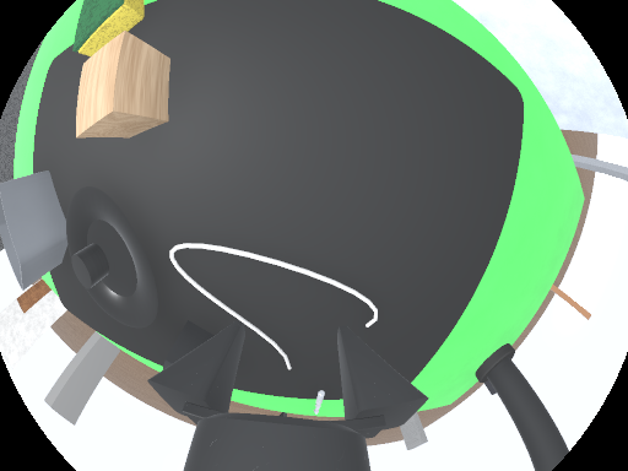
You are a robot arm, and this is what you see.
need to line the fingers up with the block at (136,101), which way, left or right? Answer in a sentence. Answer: Relative to my fingers, the block at (136,101) is on my left.
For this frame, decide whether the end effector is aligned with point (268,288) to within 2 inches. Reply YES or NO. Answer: YES
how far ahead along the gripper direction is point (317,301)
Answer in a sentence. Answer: Measured along the approach axis, the fingertips are short of point (317,301) by 3.0 centimetres.
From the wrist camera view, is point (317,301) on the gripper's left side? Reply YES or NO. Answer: NO
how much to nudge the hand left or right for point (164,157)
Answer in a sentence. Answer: Measured sideways from the fingers, the position of point (164,157) is 8.5 centimetres to the left.
